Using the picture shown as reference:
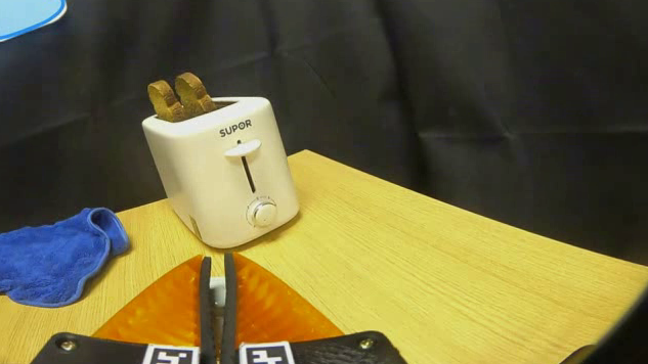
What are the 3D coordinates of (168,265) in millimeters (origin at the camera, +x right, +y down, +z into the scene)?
(-162, 113, 325)

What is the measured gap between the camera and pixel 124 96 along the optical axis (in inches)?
16.70

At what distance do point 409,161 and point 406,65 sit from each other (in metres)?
0.191

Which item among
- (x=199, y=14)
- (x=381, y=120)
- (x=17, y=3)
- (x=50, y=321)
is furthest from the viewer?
(x=381, y=120)

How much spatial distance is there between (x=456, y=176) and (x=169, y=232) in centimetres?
45.8

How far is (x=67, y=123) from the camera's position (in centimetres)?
37.5

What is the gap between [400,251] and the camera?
298mm

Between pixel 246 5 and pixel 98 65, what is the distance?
30.9cm

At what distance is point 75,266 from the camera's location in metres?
0.290

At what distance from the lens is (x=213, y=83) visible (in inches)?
20.60

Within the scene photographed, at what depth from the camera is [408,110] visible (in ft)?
1.808

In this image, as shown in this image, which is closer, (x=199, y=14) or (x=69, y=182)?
(x=69, y=182)

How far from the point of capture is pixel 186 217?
0.360 metres

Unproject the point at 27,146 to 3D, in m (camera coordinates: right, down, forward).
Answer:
(-0.444, -0.039, 0.342)

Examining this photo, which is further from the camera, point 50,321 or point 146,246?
point 146,246

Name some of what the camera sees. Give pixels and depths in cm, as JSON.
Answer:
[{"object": "white toaster", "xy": [222, 170], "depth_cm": 30.0}, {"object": "blue cloth", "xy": [32, 263], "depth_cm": 27.3}, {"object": "wooden table", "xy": [421, 293], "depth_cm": 24.1}]

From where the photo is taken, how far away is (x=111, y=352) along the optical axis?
6.2 centimetres

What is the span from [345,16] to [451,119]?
0.889 ft
